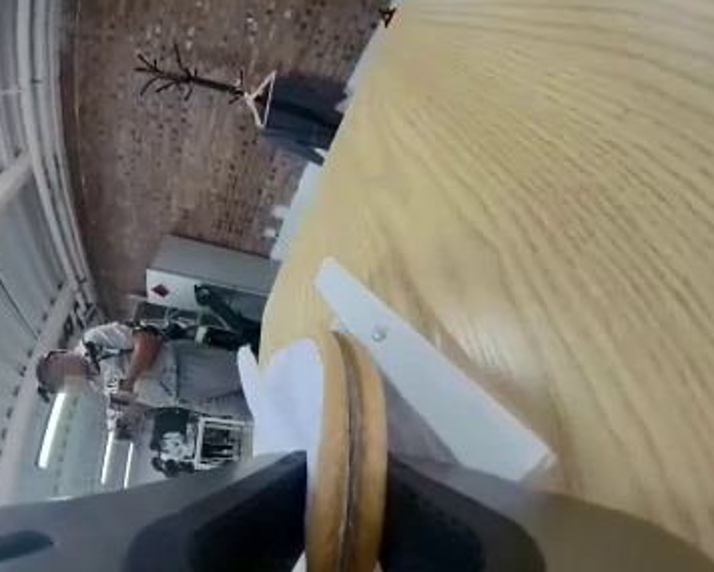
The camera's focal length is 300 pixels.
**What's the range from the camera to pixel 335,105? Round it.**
roughly 81 in

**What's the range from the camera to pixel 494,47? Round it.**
roughly 4 in

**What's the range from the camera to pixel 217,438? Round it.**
roughly 158 in

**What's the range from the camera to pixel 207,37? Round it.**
roughly 62 in

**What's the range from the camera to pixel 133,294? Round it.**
roughly 134 in

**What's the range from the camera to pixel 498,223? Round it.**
roughly 4 in

